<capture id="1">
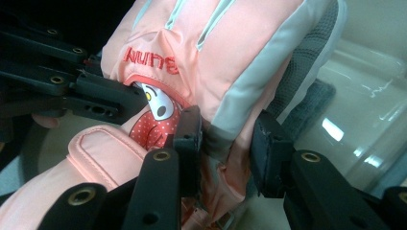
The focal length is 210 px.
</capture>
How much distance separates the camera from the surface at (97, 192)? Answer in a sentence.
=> Seen from the camera, the surface at (97, 192) lies at a depth of 52 millimeters.
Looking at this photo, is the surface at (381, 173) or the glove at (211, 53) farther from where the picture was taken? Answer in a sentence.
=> Measured from the camera, the farther of the surface at (381, 173) and the glove at (211, 53) is the surface at (381, 173).
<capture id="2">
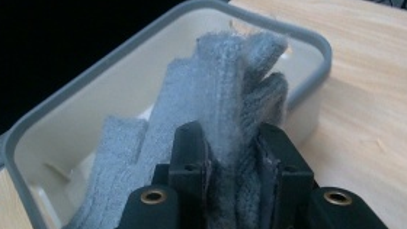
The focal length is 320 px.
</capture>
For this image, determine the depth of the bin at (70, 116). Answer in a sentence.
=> The distance from the camera to the bin at (70, 116) is 329 millimeters.
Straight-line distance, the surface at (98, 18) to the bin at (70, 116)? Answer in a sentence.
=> The segment joining the surface at (98, 18) and the bin at (70, 116) has a length of 932 millimeters.
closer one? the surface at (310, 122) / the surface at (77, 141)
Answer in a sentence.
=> Of the surface at (77, 141) and the surface at (310, 122), the one nearer the lens is the surface at (310, 122).
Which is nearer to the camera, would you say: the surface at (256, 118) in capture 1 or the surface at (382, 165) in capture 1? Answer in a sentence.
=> Of the two, the surface at (256, 118) in capture 1 and the surface at (382, 165) in capture 1, the one nearest the camera is the surface at (256, 118) in capture 1.
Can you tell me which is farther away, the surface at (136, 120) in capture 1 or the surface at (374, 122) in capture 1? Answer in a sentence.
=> Ranking the surface at (136, 120) in capture 1 and the surface at (374, 122) in capture 1 by depth, the farther comes out as the surface at (374, 122) in capture 1.
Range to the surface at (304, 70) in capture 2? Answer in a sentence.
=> From where the picture was taken, the surface at (304, 70) in capture 2 is about 302 millimeters away.
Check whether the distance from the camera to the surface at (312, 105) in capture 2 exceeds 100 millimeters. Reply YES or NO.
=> YES.
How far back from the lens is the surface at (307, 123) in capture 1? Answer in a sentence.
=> The scene depth at the surface at (307, 123) in capture 1 is 165 millimeters.
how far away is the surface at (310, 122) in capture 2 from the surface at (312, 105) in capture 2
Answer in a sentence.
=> A string stretched from the surface at (312, 105) in capture 2 to the surface at (310, 122) in capture 2 would measure 25 millimeters.
